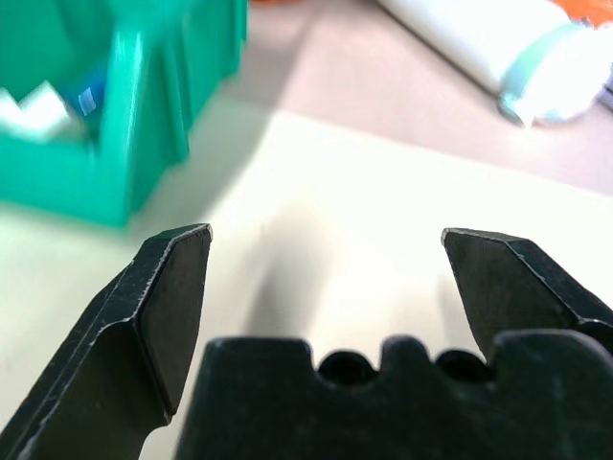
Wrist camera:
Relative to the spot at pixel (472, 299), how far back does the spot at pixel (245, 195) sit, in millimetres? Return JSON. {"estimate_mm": 82}
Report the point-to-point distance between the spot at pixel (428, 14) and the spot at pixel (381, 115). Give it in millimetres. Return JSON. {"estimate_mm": 82}
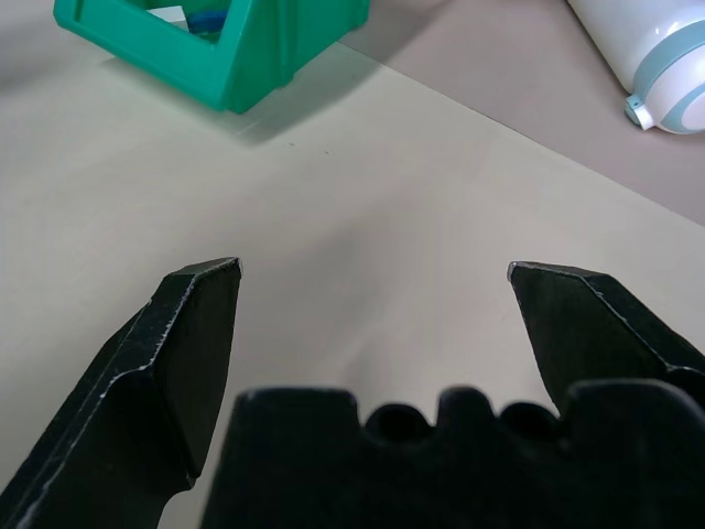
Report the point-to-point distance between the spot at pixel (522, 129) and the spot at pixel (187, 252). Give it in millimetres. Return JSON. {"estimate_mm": 201}
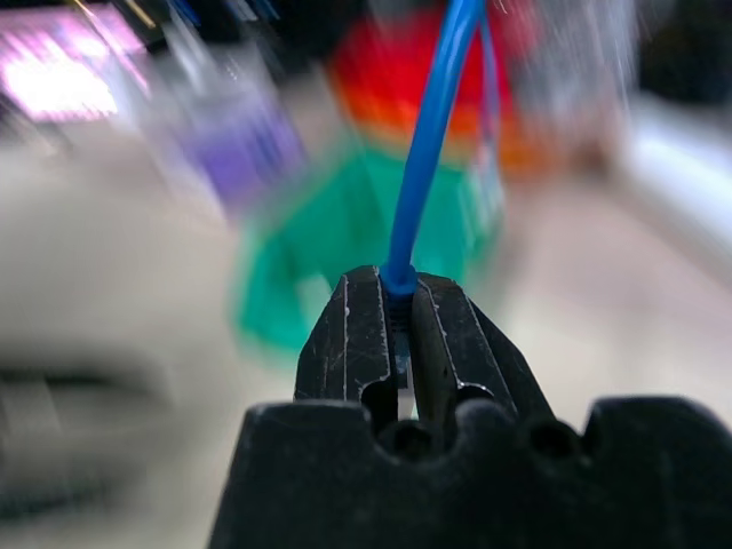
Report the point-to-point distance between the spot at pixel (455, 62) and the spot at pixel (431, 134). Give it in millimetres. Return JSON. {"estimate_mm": 12}
